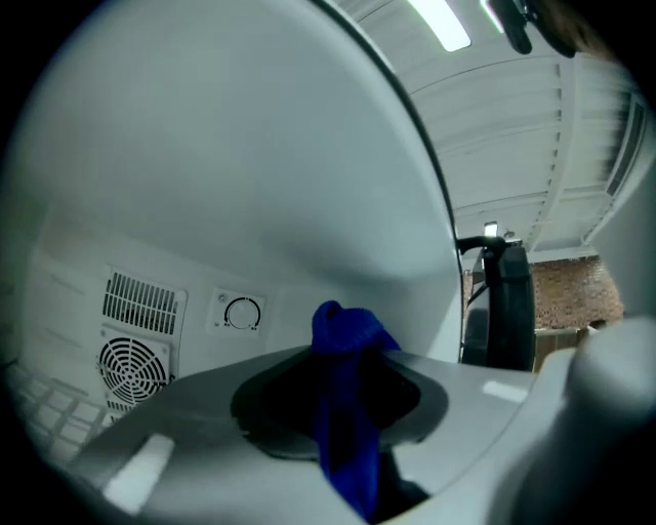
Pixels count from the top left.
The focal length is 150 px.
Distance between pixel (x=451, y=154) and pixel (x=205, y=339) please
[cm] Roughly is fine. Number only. 222
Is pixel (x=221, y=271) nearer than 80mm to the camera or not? Nope.
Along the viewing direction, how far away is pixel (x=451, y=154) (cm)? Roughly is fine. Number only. 121
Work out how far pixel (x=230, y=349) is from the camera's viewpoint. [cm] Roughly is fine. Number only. 16
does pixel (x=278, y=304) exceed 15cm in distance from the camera Yep.
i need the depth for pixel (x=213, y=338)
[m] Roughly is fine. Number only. 0.15
